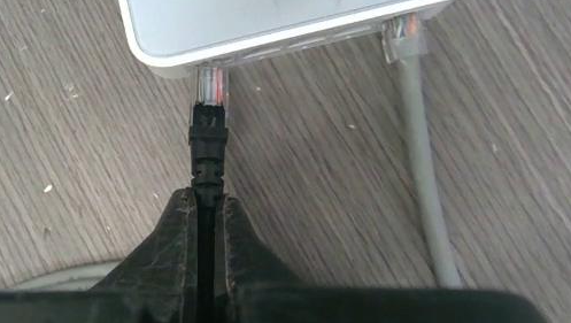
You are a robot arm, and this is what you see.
camera-to-point (x=364, y=133) distance ... 16.5 centimeters
point (x=143, y=101) depth (from camera) ... 16.1 centimeters
range to point (x=280, y=78) ... 16.4 centimeters
camera depth of point (x=554, y=25) ... 16.9 centimeters
Euclidean point (x=334, y=261)–point (x=554, y=25) ... 10.3 centimeters
camera range to point (x=286, y=69) ... 16.4 centimeters
true distance point (x=286, y=69) to point (x=280, y=78) ... 0.4 centimeters
